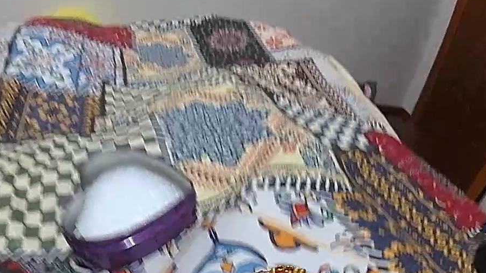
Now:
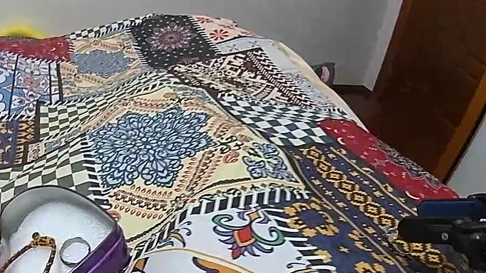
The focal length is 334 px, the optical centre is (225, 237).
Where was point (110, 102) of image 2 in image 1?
[174, 89]
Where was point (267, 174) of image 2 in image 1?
[319, 166]
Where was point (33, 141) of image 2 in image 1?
[99, 115]
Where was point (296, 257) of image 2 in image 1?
[342, 232]
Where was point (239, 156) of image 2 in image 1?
[296, 148]
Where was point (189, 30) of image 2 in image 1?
[246, 35]
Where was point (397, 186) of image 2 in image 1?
[427, 193]
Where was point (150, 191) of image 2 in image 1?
[215, 167]
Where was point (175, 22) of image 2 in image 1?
[233, 26]
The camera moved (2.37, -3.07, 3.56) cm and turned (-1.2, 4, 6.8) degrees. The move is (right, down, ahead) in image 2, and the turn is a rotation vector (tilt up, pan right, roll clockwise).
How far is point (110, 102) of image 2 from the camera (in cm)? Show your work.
Match in image 1: (174, 89)
Lens distortion: too large to triangulate
Depth by eye ≈ 41.1 cm
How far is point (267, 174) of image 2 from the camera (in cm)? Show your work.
Match in image 1: (319, 166)
Lens distortion: too large to triangulate
Depth by eye ≈ 26.7 cm
